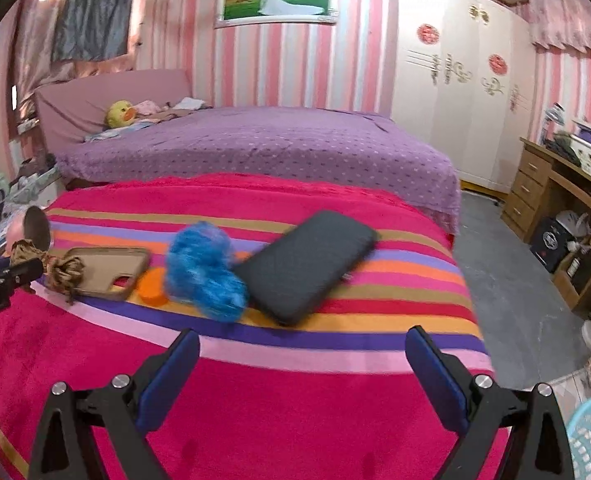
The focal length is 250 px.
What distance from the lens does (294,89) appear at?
2.402 metres

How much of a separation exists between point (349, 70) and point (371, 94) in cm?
35.0

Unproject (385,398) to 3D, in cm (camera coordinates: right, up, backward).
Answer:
(5.8, -10.2, -13.4)

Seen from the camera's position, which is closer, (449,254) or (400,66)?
(449,254)

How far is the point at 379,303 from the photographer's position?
0.669 feet

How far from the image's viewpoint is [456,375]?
0.066 meters

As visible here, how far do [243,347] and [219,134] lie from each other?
1.005 meters

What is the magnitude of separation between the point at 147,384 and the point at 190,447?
0.084m

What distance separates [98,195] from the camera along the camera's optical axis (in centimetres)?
35.4

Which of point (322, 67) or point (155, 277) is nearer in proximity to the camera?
point (155, 277)

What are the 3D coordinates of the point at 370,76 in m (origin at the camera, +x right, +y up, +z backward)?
(0.772, 1.742, -2.204)

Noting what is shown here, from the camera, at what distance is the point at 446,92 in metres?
1.657

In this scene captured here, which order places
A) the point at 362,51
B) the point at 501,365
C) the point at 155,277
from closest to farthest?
the point at 155,277 → the point at 501,365 → the point at 362,51

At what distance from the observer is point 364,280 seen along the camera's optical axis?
22.9 centimetres

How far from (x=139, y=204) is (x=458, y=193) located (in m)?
0.971

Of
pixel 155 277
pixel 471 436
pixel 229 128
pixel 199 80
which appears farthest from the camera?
pixel 199 80

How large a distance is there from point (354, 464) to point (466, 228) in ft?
5.712

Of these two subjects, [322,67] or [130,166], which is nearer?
[130,166]

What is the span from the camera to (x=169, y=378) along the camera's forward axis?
0.076 metres

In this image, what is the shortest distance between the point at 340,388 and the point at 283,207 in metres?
0.227

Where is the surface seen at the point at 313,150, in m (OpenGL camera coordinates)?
(0.060, 0.311, -0.847)

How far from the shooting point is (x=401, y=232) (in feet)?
0.956

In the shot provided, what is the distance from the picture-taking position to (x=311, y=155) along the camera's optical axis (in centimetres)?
85.1
